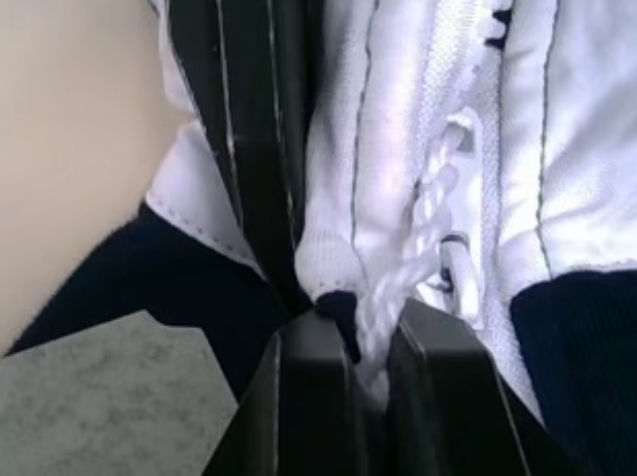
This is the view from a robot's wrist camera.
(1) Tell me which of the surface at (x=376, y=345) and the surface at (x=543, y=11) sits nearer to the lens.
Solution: the surface at (x=376, y=345)
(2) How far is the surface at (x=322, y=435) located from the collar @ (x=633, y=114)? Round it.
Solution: 0.07 m
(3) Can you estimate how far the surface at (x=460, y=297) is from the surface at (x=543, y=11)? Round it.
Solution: 0.04 m
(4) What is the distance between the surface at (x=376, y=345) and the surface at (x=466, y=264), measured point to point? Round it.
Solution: 0.02 m
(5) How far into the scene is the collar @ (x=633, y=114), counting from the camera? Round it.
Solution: 0.12 m
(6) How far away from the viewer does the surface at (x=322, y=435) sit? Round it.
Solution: 0.07 m
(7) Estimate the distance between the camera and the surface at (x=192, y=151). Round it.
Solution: 0.12 m
